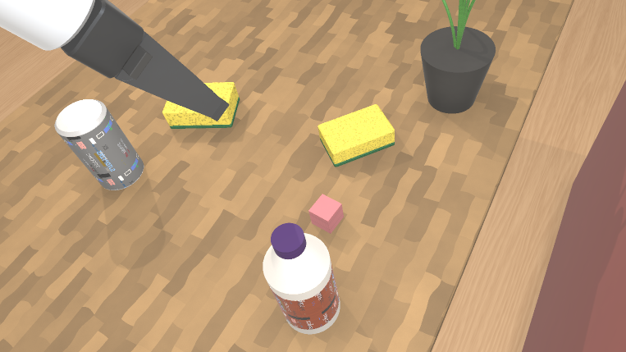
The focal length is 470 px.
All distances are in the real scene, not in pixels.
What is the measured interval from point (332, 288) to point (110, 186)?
37.9 centimetres

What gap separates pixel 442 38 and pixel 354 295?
37.7 cm

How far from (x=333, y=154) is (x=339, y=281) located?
17.4 cm

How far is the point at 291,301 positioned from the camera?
1.462ft

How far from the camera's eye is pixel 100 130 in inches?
23.73

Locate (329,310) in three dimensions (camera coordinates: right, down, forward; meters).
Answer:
(0.017, 0.141, 0.489)

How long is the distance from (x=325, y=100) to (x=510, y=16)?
0.369 meters

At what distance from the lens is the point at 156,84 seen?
370mm

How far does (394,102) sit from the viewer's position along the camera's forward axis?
0.717 metres

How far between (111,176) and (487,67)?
20.98 inches

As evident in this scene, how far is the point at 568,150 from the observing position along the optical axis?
155.4cm

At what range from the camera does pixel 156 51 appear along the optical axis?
35.5cm

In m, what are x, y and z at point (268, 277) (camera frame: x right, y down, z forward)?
(-0.041, 0.096, 0.440)

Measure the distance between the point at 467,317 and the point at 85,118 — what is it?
1073 mm

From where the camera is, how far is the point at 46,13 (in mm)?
292

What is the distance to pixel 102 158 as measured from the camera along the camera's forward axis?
2.060ft

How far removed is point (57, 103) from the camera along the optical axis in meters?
0.825

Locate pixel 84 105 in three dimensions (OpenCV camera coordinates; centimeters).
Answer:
(-29.6, -9.1, 61.8)
